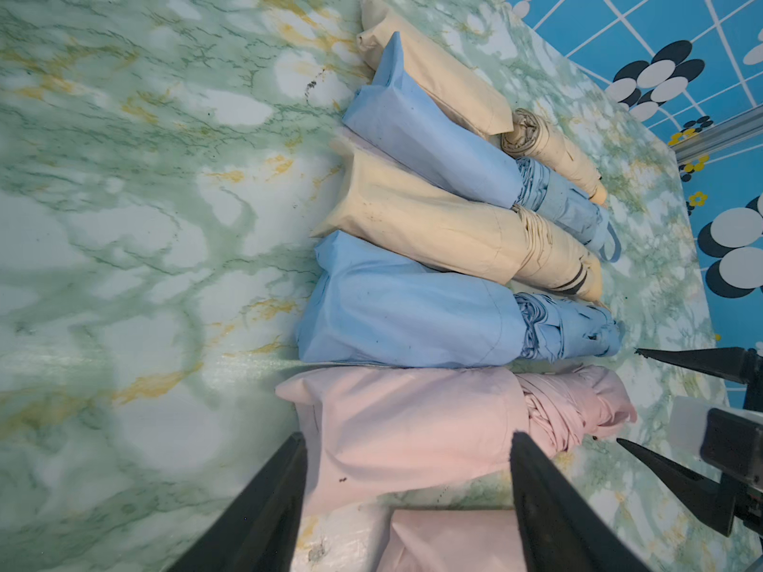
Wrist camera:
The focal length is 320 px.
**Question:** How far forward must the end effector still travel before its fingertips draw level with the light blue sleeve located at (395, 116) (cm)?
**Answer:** 18.5

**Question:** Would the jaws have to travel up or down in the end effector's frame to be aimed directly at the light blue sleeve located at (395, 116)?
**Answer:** up

